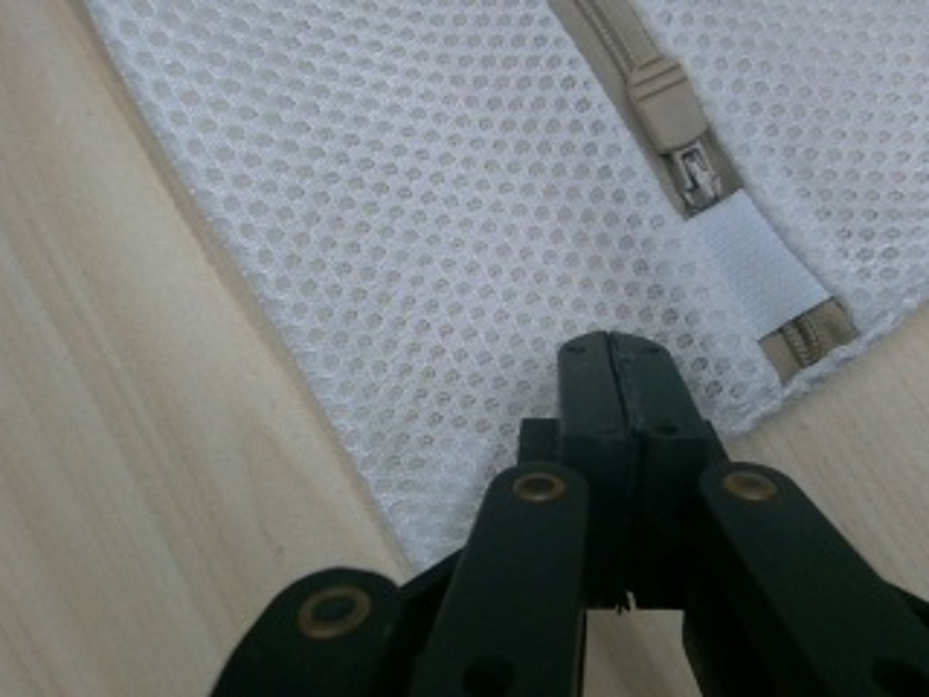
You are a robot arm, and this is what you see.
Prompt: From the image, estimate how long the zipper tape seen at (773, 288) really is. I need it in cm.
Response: 2.5

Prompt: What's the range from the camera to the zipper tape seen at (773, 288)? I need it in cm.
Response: 11.3

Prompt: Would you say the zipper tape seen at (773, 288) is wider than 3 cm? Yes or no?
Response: No

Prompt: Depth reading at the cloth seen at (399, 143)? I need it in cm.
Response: 11.9

